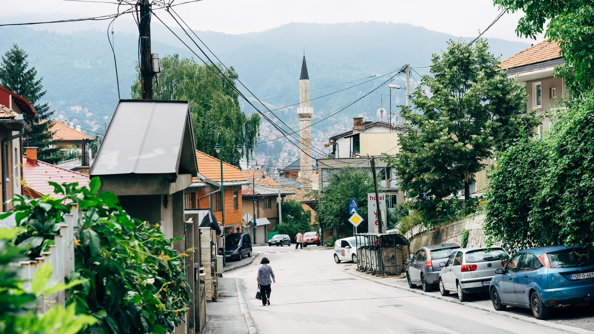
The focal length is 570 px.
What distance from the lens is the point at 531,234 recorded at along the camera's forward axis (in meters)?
16.9

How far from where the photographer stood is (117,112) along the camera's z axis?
7.25 m

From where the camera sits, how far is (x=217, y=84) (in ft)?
160

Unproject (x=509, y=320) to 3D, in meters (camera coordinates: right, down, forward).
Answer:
(5.17, 3.75, 13.84)

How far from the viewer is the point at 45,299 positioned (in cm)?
242

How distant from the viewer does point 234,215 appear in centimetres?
5588

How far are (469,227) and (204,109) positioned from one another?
2824 cm

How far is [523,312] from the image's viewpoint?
1475 cm

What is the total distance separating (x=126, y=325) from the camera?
10.6 ft

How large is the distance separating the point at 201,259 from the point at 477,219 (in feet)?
41.6

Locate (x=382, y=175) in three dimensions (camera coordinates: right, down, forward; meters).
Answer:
(8.92, 0.92, 59.34)

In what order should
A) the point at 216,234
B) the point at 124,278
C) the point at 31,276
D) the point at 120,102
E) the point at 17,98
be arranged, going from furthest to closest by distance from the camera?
the point at 216,234
the point at 17,98
the point at 120,102
the point at 124,278
the point at 31,276

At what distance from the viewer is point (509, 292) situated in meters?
14.4

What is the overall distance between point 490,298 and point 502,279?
2.47 meters

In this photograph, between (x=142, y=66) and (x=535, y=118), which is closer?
(x=142, y=66)

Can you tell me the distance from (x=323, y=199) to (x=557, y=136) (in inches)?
1650

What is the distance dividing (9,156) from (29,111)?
4.73 meters

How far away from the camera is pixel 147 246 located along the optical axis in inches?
186

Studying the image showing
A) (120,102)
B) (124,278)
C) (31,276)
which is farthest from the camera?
(120,102)

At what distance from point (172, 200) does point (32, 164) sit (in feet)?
71.5

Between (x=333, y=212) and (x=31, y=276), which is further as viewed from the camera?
(x=333, y=212)

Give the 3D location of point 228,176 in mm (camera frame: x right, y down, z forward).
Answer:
(-5835, 812, 48375)

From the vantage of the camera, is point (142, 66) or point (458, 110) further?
point (458, 110)
